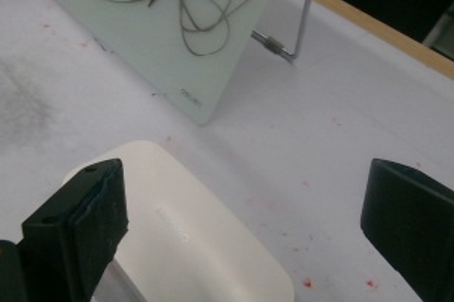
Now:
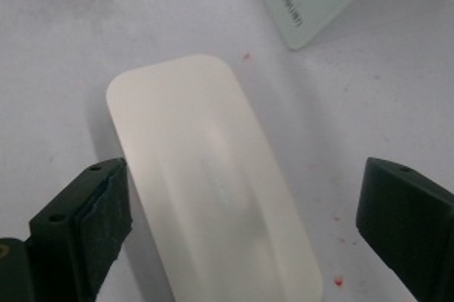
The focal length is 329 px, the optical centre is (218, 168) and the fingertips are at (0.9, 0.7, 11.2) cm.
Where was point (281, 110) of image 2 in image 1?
[209, 168]
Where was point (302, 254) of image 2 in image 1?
[264, 261]
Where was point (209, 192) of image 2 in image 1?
[169, 231]
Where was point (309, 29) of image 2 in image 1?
[208, 107]
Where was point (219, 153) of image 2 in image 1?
[170, 202]
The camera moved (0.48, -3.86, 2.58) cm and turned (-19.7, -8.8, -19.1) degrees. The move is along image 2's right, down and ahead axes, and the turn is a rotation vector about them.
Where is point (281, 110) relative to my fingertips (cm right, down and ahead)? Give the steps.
Match in image 1: (209, 168)
Lens distortion: small
With the camera's turn undone = (209, 168) rotated by (19.7, 8.8, 19.1) degrees = (281, 57)
Disparity in y = 57 - 110 = -53 px
Pixels from centre = 57 - 168 = -111 px
Depth = (focal length * move down - pixels from centre * move ahead) / disparity = (329 * (-3.86) - (-111) * 2.58) / (-53) = (-1269.94 - (-286.38)) / (-53) = -983.56 / (-53) = 18.6 cm
Right of the camera = (x - centre x) * depth / focal length = (281 - 218) * 18.6 / 329 = 3.6 cm
Down from the camera = (y - centre y) * depth / focal length = (110 - 168) * 18.6 / 329 = -3.3 cm
Offset = (right, down, depth) - fingertips = (3.6, -3.3, 18.6) - (0.9, 0.7, 11.2) = (2.7, -4.0, 7.4) cm
If I closed now, would that point be between the fingertips? no
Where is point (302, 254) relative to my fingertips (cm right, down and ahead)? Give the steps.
Match in image 1: (264, 261)
Lens distortion: small
With the camera's turn undone = (264, 261) rotated by (19.7, 8.8, 19.1) degrees = (299, 166)
Disparity in y = 166 - 254 = -88 px
Pixels from centre = 166 - 168 = -2 px
Depth = (focal length * move down - pixels from centre * move ahead) / disparity = (329 * (-3.86) - (-2) * 2.58) / (-88) = (-1269.94 - (-5.16)) / (-88) = -1264.78 / (-88) = 14.4 cm
Right of the camera = (x - centre x) * depth / focal length = (302 - 218) * 14.4 / 329 = 3.7 cm
Down from the camera = (y - centre y) * depth / focal length = (254 - 168) * 14.4 / 329 = 3.8 cm
Offset = (right, down, depth) - fingertips = (3.7, 3.8, 14.4) - (0.9, 0.7, 11.2) = (2.8, 3.1, 3.2) cm
If I closed now, would that point be between the fingertips? no
